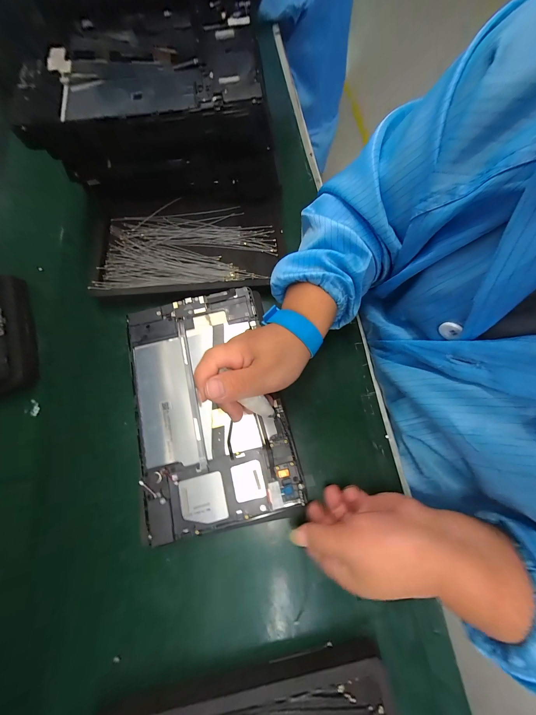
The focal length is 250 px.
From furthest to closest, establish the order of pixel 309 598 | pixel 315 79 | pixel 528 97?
pixel 315 79, pixel 309 598, pixel 528 97

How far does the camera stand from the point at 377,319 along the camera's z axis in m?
0.273

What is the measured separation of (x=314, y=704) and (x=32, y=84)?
24.41 inches

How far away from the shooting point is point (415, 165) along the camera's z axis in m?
0.178

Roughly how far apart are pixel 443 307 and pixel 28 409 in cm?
43.6

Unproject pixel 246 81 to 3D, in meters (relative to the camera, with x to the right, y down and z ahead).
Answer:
(-0.021, -0.266, 0.238)

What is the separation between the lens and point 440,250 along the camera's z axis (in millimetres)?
181

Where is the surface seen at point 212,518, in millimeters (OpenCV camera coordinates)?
(-51, 149, 228)

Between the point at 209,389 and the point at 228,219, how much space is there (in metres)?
0.273

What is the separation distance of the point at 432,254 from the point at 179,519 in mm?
310

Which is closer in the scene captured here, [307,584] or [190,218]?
[307,584]

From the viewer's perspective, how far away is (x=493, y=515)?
7.67 inches

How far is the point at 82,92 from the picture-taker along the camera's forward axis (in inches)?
9.74

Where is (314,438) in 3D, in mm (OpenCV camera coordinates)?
(52, 91, 274)

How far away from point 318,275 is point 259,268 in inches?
5.03

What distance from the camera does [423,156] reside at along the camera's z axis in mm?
172

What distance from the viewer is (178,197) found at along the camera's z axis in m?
0.336

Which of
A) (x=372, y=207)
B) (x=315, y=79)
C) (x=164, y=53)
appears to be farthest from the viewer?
(x=315, y=79)

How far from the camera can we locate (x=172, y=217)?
0.344 m

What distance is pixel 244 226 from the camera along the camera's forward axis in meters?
0.341

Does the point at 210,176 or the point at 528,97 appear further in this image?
the point at 210,176

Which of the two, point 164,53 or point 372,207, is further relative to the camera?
point 164,53

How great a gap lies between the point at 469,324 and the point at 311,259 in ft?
0.438
